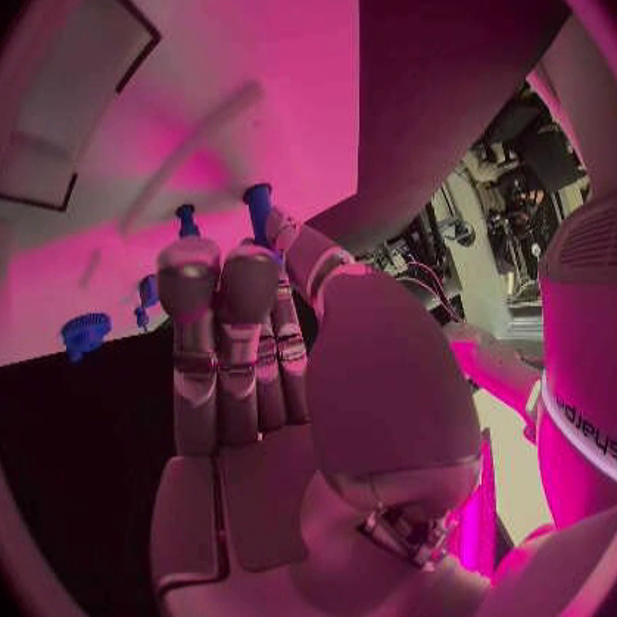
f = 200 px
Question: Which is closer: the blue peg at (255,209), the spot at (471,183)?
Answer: the blue peg at (255,209)

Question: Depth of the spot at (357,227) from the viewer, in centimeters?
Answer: approximately 35.5cm

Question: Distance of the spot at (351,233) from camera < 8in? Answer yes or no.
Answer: no

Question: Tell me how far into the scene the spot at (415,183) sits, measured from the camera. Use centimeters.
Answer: approximately 26.1cm

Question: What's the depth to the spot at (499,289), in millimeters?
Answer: approximately 2084mm

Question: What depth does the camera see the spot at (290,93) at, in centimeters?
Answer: approximately 7.8cm

